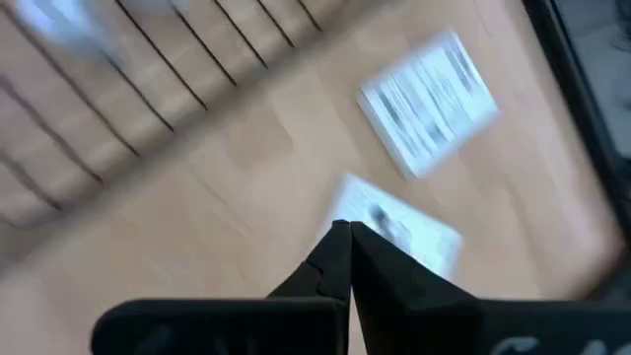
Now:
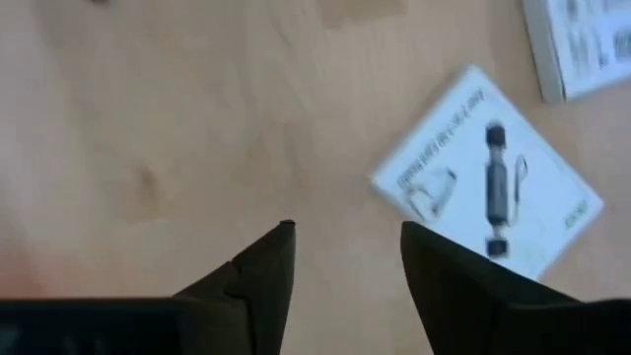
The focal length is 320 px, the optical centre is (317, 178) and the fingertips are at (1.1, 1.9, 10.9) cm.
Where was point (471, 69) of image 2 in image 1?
[349, 176]
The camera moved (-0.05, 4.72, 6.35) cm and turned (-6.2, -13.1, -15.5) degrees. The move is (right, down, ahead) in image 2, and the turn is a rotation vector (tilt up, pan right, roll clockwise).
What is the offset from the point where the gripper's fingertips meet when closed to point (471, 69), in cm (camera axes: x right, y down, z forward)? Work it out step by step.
In image 1: (349, 176)
Lens distortion: small
Corrected for the turn = (349, 176) rotated by (6.2, 13.1, 15.5) degrees = (430, 160)
Parallax in y = 160 - 69 = 91 px
Pixels from centre = 160 - 178 = -18 px
Depth = (focal length × move down - pixels from centre × move ahead) / parallax = (320 × 4.72 - (-18) × 6.35) / 91 = (1510.4 - (-114.3)) / 91 = 1624.7 / 91 = 17.9 cm
Right of the camera = (x - centre x) × depth / focal length = (471 - 317) × 17.9 / 320 = 8.6 cm
Down from the camera = (y - centre y) × depth / focal length = (69 - 178) × 17.9 / 320 = -6.1 cm
Offset = (right, down, depth) - fingertips = (8.6, -6.1, 17.9) - (1.1, 1.9, 10.9) = (7.5, -8.0, 7.0) cm
Between the fingers? no
